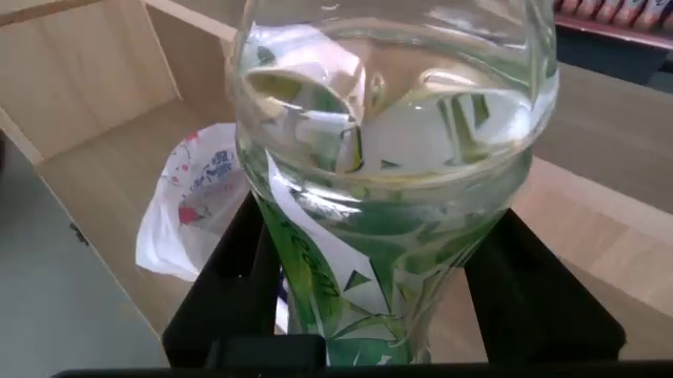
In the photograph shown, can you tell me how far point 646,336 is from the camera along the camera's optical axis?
442 millimetres

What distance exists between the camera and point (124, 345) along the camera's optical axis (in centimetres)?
113.2

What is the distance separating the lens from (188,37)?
779 millimetres

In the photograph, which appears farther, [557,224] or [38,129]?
[38,129]

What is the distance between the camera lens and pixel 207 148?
59.2 cm

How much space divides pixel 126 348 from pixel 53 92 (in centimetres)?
86.1

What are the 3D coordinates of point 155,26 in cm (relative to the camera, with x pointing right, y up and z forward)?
(-38.4, 34.7, 72.4)

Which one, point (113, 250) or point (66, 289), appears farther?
point (66, 289)

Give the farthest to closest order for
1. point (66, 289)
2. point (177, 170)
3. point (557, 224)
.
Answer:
point (66, 289), point (177, 170), point (557, 224)

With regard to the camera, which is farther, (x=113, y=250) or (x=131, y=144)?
(x=131, y=144)

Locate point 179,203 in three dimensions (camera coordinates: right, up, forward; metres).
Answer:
(-0.251, -0.022, 0.550)

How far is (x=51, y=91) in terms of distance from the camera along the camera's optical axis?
0.66m

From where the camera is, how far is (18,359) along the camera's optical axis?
1.11 meters

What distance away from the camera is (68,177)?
669mm

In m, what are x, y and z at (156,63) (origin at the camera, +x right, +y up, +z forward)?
(-0.408, 0.286, 0.774)

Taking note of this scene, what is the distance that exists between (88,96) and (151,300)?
0.49 meters

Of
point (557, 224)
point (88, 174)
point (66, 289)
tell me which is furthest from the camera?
point (66, 289)

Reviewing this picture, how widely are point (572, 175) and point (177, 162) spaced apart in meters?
0.52

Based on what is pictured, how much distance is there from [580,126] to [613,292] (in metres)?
0.26

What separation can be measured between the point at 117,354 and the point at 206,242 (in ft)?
3.01

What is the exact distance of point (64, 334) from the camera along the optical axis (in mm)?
1168

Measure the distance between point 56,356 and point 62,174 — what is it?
0.81 metres

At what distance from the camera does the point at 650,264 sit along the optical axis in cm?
39.5
